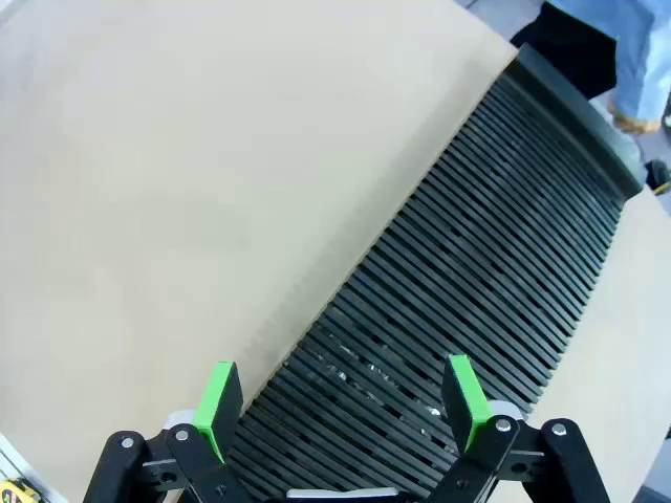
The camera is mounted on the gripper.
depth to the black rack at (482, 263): 0.256 m.
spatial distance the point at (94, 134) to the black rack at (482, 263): 0.317 m.
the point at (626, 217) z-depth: 0.311 m.
